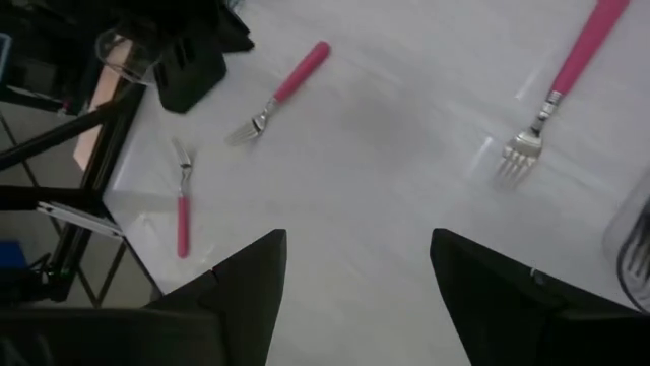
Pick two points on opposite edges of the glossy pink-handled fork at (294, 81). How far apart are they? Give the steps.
True size ≈ 19.6 cm
Opposite edges: (235, 145), (329, 45)
Size in the image = √((329 - 235)² + (145 - 45)²) = 137 px
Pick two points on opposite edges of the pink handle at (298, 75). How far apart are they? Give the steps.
True size ≈ 9.8 cm
Opposite edges: (276, 100), (328, 44)
Size in the image = √((328 - 276)² + (100 - 44)²) = 76 px
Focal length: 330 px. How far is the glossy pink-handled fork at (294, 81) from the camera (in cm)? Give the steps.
Distance = focal length × true size / size in the image = 330 × 19.6 / 137 = 47.2 cm
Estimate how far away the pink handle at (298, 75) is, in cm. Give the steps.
Distance = focal length × true size / size in the image = 330 × 9.8 / 76 = 42.6 cm
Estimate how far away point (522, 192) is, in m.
0.29
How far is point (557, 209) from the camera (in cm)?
28.2
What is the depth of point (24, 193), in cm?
58.1
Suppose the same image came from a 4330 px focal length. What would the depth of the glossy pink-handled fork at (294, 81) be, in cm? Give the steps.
Distance = focal length × true size / size in the image = 4330 × 19.6 / 137 = 619.5 cm
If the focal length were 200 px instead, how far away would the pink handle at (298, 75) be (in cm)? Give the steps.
Distance = focal length × true size / size in the image = 200 × 9.8 / 76 = 25.8 cm
